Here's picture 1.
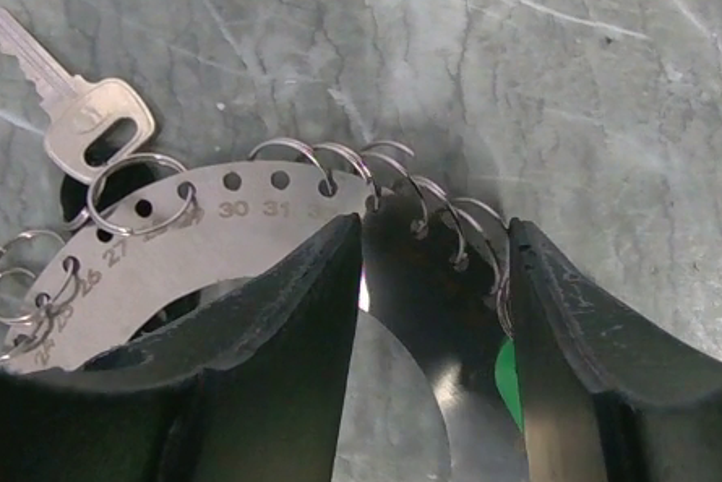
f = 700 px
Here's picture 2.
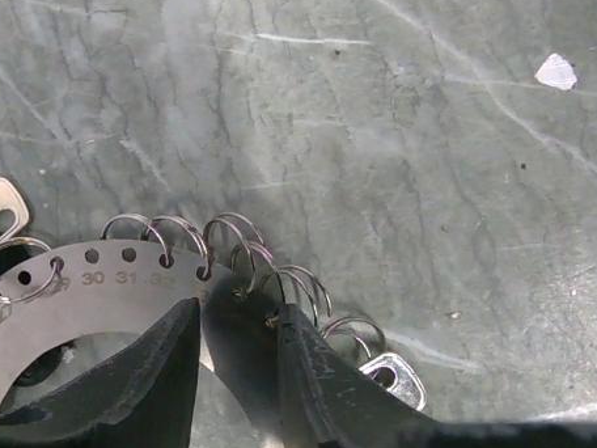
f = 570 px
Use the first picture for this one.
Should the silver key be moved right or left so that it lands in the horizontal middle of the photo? right
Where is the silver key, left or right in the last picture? right
